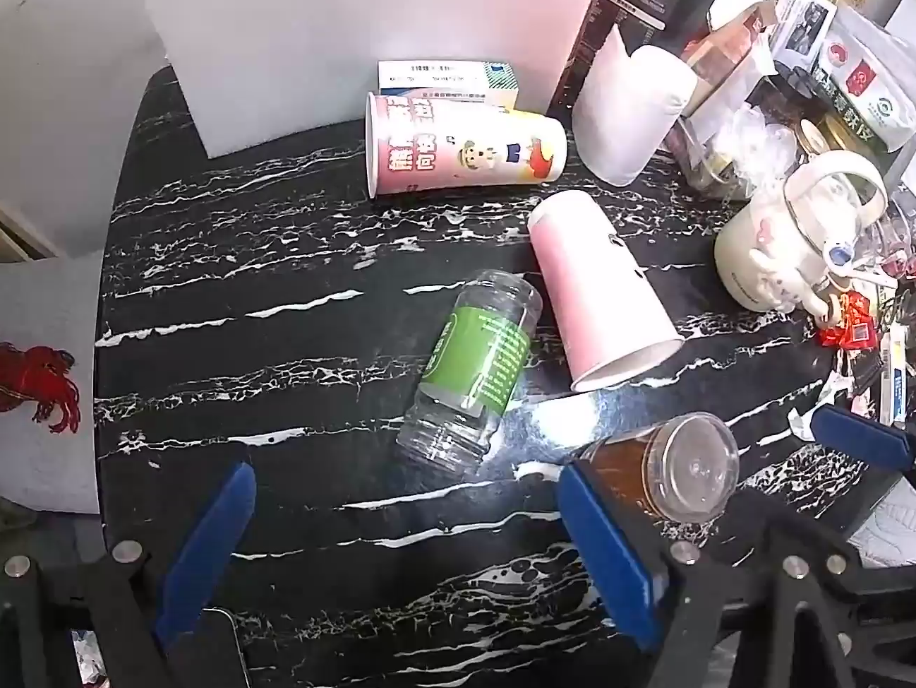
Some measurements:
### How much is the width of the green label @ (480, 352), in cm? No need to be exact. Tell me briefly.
To grasp the green label @ (480, 352), the gripper must open about 6 centimetres.

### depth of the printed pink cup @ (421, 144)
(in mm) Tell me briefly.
The printed pink cup @ (421, 144) appears at a camera distance of 299 millimetres.

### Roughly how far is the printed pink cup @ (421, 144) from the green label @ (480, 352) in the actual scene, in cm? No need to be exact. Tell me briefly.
Straight-line distance, the printed pink cup @ (421, 144) to the green label @ (480, 352): 16 centimetres.

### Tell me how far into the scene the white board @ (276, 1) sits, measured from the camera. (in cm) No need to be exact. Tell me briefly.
From the lens, the white board @ (276, 1) is about 24 centimetres away.

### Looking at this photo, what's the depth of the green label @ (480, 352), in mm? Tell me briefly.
From where the picture was taken, the green label @ (480, 352) is about 263 millimetres away.

